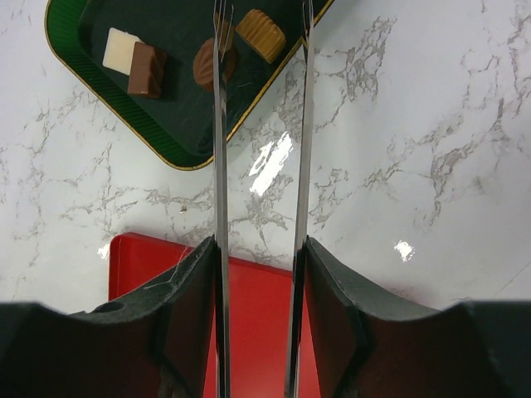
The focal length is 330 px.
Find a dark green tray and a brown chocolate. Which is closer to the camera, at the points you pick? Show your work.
Dark green tray: pixel (63, 12), depth ≈ 25.1 cm
Brown chocolate: pixel (148, 62), depth ≈ 22.4 cm
Depths: 22.4 < 25.1
Closer: brown chocolate
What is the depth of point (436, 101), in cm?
19.2
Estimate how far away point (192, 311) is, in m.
0.092
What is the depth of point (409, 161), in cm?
20.1
